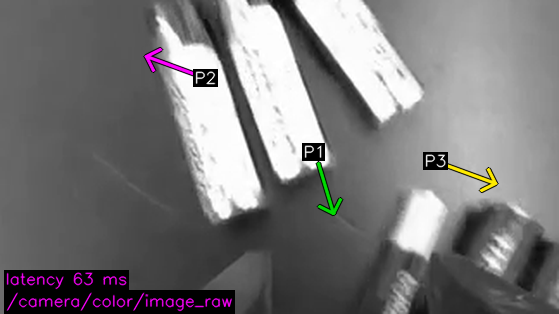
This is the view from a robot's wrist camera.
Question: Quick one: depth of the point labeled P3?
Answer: About 13.0 cm

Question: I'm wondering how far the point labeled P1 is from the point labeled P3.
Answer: About 3.9 cm

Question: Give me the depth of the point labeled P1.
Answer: About 13.2 cm

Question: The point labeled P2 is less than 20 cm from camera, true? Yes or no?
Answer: Yes

